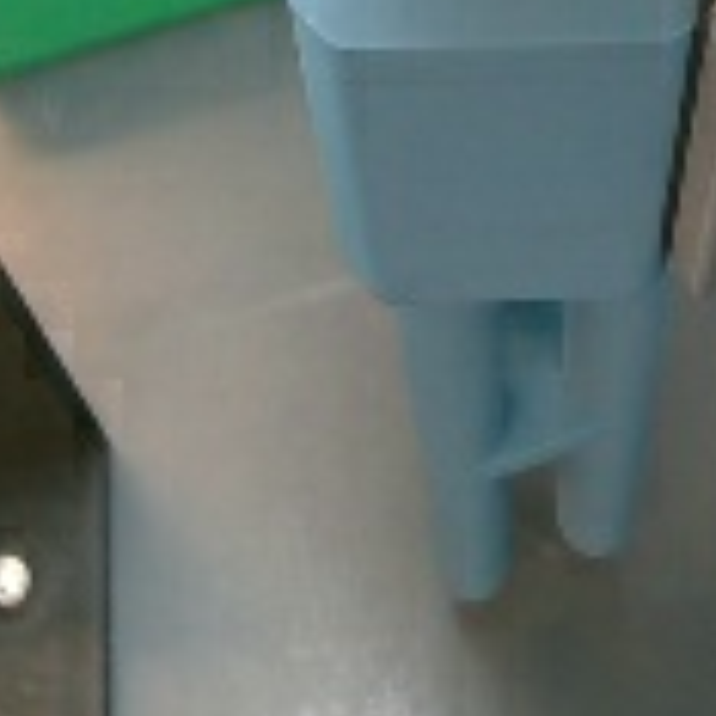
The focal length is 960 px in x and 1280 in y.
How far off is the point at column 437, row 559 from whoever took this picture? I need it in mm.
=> Looks like 264 millimeters.
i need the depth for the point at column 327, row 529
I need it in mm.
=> 272 millimeters or so.
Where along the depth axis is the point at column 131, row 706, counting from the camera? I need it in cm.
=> It's about 26.2 centimeters away.
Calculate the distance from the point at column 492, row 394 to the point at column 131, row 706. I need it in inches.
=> Approximately 5.0 inches.
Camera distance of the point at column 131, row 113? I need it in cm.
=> It's 33.7 centimeters away.
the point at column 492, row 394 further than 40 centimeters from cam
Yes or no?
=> No.
